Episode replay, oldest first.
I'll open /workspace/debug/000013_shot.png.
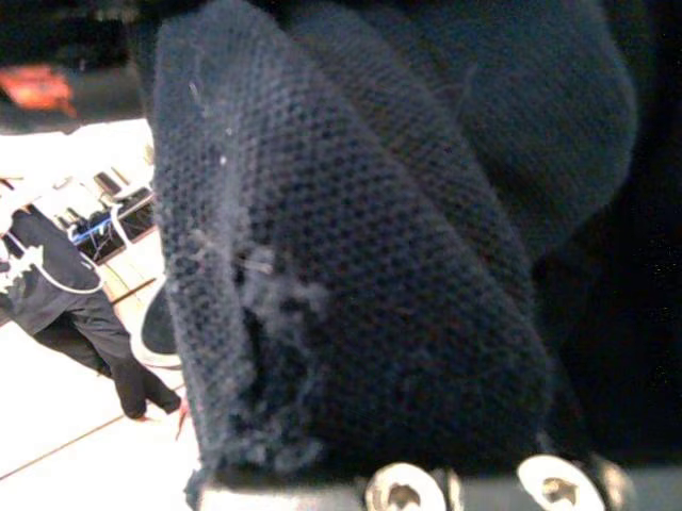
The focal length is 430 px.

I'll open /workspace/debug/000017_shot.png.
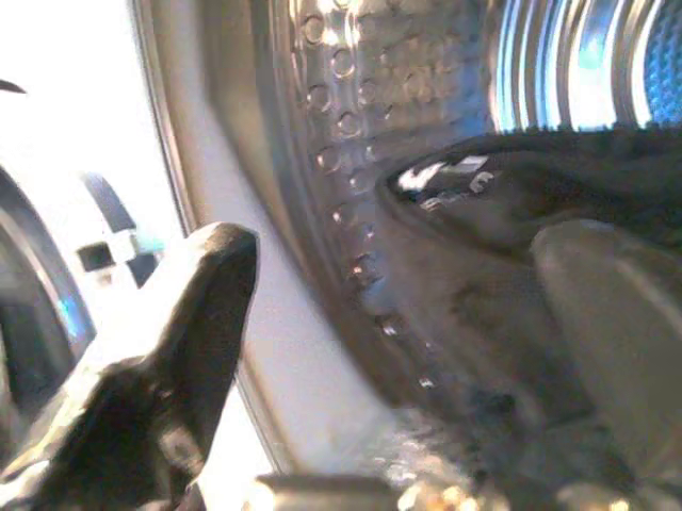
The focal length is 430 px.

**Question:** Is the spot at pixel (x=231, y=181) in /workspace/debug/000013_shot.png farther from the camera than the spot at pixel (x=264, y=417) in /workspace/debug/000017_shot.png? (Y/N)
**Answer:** N

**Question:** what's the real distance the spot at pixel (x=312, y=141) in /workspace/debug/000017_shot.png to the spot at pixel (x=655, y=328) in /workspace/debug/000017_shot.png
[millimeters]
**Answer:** 294

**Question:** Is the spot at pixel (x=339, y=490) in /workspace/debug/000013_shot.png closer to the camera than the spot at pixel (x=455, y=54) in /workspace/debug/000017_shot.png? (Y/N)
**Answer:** Y

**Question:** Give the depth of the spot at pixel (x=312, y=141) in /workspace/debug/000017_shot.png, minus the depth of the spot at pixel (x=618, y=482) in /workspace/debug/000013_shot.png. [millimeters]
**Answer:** 276

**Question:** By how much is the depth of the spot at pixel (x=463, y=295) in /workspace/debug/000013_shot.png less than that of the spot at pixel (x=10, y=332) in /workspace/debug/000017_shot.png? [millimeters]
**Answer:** 210

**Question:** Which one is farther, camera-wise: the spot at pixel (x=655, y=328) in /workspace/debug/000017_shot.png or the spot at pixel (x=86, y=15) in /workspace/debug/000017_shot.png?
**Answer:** spot at pixel (x=86, y=15) in /workspace/debug/000017_shot.png

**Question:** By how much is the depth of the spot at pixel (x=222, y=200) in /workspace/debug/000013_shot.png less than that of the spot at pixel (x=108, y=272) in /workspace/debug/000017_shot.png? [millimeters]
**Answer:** 194

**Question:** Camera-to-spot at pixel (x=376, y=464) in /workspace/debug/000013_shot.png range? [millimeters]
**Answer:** 73

